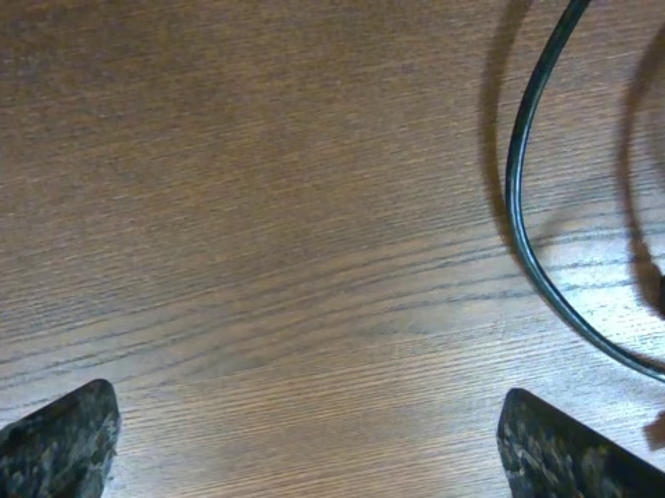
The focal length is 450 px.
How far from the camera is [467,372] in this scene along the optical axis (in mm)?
199

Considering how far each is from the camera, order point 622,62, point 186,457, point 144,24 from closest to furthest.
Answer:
point 144,24 → point 622,62 → point 186,457

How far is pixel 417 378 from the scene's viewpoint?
0.648 feet

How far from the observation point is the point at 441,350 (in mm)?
195

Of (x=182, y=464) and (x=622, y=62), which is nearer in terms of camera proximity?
(x=622, y=62)

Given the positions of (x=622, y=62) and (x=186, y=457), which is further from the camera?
(x=186, y=457)

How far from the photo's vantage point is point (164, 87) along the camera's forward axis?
0.158 meters

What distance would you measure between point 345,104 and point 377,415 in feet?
0.436

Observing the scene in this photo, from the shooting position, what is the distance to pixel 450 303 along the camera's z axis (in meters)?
0.190

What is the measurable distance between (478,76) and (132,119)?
12.8cm

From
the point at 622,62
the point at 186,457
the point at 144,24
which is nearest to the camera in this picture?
the point at 144,24

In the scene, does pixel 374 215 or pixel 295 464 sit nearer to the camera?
pixel 374 215

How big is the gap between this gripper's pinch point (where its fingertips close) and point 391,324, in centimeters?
9.9

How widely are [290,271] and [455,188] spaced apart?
0.073 meters

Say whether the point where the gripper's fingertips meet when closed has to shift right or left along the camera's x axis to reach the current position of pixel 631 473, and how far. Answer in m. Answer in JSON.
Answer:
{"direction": "right", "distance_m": 0.046}

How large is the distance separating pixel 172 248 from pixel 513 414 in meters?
0.131

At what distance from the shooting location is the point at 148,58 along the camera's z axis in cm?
15.5

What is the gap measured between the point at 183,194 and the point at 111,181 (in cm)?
2.7

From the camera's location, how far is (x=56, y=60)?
0.152 metres

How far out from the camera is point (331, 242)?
17.8 centimetres

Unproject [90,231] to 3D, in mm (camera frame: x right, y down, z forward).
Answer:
(-92, -7, 167)

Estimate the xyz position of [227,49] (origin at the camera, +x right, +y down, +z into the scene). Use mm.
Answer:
(-37, -71, 157)

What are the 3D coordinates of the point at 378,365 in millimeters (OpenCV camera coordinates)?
(20, 50, 194)

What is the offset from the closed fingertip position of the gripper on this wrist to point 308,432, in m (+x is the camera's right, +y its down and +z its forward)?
(-0.007, 0.047, 0.103)

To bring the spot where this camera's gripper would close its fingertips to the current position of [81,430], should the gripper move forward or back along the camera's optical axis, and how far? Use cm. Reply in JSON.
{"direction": "back", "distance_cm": 1.8}

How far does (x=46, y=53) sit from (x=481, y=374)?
0.212 metres

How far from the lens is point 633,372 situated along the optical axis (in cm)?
20.9
